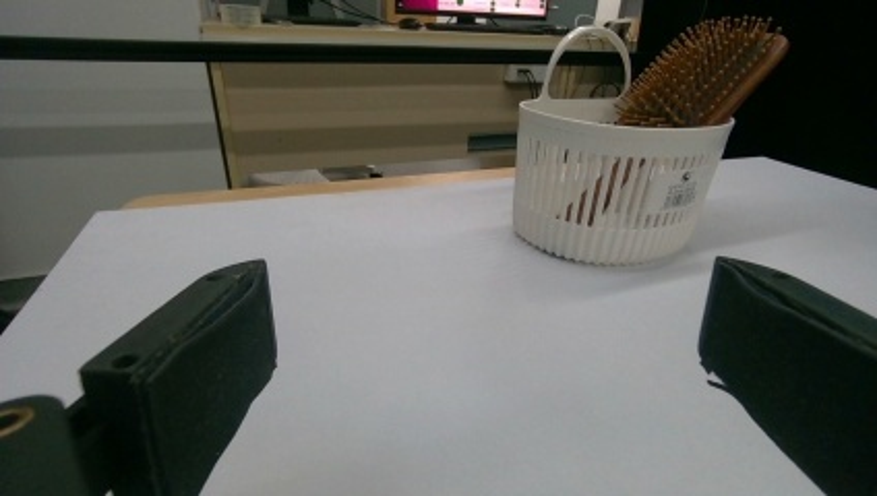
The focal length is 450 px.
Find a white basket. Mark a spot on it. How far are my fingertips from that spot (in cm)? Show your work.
Where the fingertips would meet: pixel (477, 277), depth ≈ 11.4 cm
White basket: pixel (613, 180), depth ≈ 29.4 cm
Ahead = object depth − fingertip depth = 29.4 − 11.4 = 18.0 cm
Right of the fingertips ≈ 10.4 cm
Down from the fingertips ≈ -5.2 cm
Distance = √(ahead² + right² + down²) = √(18.0² + 10.4² + (-5.2)²) = 21.4 cm
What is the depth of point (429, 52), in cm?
111.3
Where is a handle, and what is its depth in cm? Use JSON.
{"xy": [588, 29], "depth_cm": 34.6}
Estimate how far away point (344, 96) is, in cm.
137.9
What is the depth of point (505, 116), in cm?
161.9
